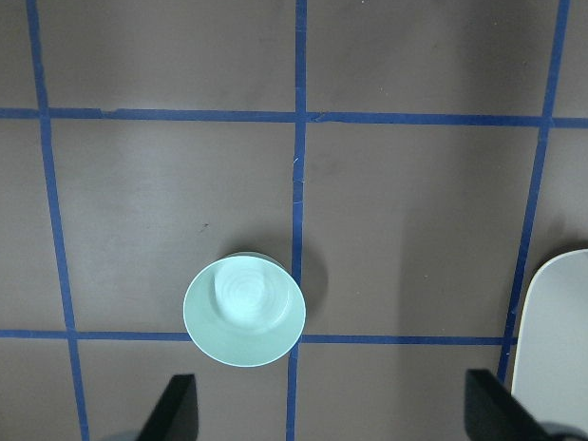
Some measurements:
| more remote of pixel <239, 79> and pixel <172, 335> | pixel <172, 335> |
| the mint-green bowl at <244, 311> range from camera | 471 mm |
| pixel <377, 83> depth | 410 mm |
| estimated depth of pixel <313, 208> | 443 mm |
| pixel <174, 431> depth from viewpoint | 119 mm |
| camera range to pixel <223, 260> | 454 mm |
| depth at pixel <404, 99> | 414 mm |
